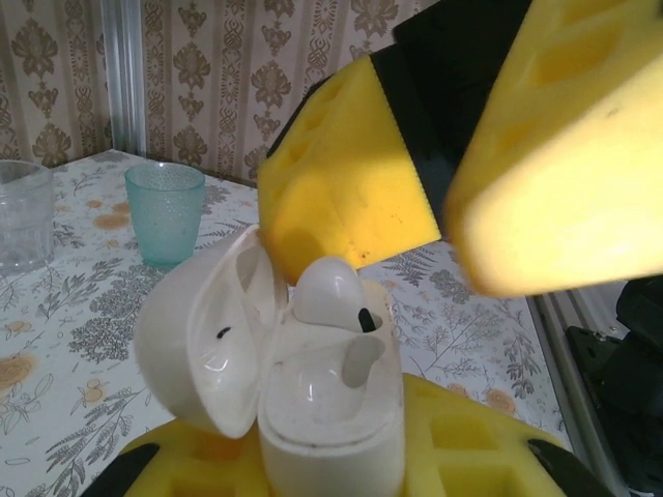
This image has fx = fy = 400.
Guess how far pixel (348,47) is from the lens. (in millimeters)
Close to 595 millimeters.

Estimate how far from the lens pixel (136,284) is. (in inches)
Somewhere near 16.1 inches.

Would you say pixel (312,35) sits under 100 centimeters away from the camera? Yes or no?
Yes.

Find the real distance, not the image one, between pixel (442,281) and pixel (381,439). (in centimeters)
About 49.9 centimeters apart.

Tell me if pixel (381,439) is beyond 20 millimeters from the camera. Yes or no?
Yes.

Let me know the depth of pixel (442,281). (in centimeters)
It's roughly 52.8 centimeters from the lens.

